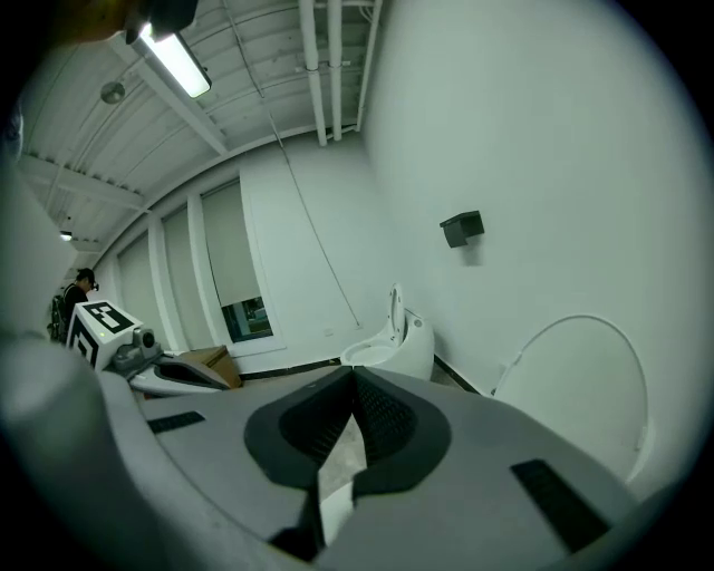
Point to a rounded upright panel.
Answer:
(580, 390)

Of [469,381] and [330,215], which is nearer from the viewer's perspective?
[469,381]

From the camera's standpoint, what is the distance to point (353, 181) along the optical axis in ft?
5.858

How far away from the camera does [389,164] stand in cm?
132.5

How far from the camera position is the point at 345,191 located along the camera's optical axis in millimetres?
1786

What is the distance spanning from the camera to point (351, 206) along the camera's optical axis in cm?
179.6

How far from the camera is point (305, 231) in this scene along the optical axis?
5.830 ft

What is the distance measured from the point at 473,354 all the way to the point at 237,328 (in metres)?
2.526

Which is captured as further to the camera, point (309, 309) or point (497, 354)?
point (309, 309)

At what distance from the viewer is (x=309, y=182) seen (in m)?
1.760

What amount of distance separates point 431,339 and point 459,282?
0.413 m

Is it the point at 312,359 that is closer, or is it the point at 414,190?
the point at 414,190

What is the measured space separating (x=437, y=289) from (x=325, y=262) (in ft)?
3.826

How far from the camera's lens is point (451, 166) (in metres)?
0.675

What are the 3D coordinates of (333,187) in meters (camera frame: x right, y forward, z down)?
(-0.269, 1.777, -1.088)

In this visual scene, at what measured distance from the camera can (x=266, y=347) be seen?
179.0 cm

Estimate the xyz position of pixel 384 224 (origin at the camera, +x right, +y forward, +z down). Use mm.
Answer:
(314, 1821, -650)

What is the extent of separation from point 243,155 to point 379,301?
2609mm
